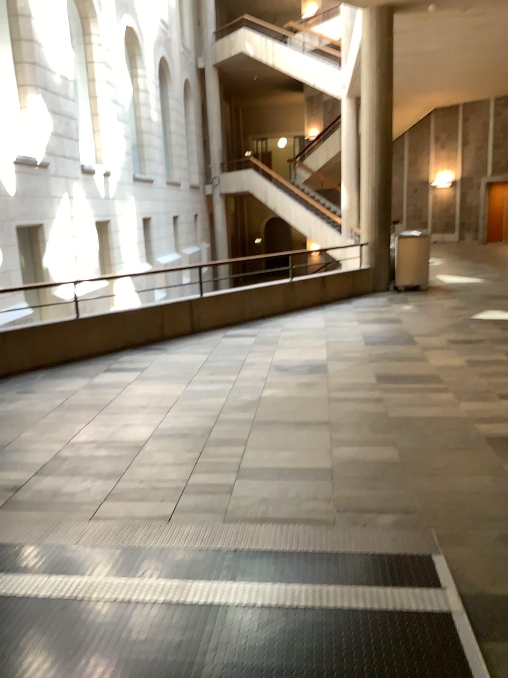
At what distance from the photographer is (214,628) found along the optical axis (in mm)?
2238

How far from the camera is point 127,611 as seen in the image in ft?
7.71

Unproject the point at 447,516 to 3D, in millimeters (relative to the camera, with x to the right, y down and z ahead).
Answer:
(1031, 980, 2998)

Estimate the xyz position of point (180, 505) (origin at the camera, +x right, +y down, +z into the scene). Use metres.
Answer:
(-0.42, 1.00, 3.24)

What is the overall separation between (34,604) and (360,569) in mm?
1426

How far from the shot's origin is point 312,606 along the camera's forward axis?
2299 millimetres

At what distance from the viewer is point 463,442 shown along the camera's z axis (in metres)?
3.92

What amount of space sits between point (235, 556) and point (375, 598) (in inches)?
28.4

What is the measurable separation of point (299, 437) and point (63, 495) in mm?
1676

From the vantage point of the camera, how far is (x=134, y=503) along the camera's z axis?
3.29m

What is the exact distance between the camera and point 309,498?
3.27 meters

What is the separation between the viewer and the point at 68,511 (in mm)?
3223

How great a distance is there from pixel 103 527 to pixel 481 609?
1887 millimetres

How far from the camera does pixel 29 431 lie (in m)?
4.51

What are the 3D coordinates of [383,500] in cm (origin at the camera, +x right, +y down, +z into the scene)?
(74, 95, 319)

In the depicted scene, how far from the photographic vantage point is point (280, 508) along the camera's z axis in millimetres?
3162
